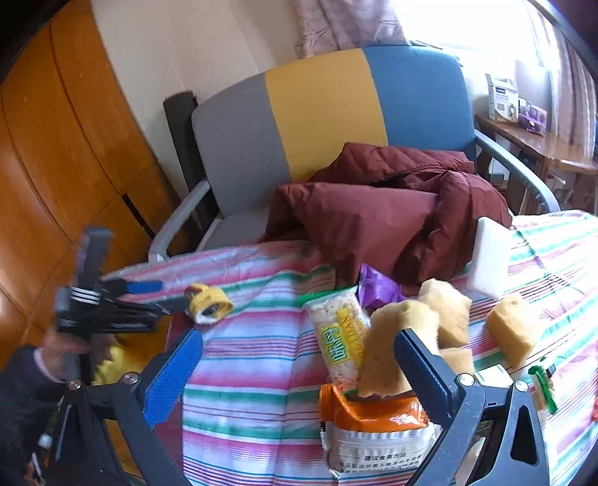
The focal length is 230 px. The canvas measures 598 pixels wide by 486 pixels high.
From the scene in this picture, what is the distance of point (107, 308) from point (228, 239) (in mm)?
623

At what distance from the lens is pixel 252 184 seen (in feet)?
2.735

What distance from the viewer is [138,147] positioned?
90.1 cm

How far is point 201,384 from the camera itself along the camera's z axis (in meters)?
0.247

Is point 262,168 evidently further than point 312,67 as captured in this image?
Yes

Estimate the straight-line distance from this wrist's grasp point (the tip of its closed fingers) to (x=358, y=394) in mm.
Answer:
91

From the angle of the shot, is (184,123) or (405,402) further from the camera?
(184,123)

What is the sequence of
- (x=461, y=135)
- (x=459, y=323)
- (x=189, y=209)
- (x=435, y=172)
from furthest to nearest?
(x=189, y=209)
(x=461, y=135)
(x=435, y=172)
(x=459, y=323)

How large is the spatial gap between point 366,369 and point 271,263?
0.796ft

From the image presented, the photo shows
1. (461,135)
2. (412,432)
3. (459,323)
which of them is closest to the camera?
(412,432)

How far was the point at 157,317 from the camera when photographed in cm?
23.0

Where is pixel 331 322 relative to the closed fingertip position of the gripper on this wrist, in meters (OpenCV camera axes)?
(0.030, 0.023, 0.074)

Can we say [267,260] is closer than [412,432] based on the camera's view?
No

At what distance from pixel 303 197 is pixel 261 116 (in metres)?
0.536

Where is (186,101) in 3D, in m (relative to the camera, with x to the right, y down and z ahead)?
(-0.490, -0.687, 0.743)

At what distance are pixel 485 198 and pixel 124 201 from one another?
1.272 meters

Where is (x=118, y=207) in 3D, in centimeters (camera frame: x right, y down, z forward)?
(-84.6, -23.9, 81.5)

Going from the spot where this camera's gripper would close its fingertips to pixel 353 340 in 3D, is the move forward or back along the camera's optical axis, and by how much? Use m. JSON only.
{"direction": "forward", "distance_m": 0.060}

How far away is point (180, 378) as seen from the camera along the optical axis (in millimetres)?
80

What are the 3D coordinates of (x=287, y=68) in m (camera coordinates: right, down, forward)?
(-0.035, -0.631, 0.568)

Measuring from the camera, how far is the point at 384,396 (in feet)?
0.489

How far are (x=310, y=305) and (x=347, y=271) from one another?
6.8cm

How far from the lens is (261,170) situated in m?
0.793

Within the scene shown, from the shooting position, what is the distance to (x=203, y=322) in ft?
0.994

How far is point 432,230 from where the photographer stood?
250 mm

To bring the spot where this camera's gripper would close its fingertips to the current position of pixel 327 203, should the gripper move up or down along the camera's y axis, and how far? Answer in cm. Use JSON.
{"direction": "up", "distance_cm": 11.2}

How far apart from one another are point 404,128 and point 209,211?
873 millimetres
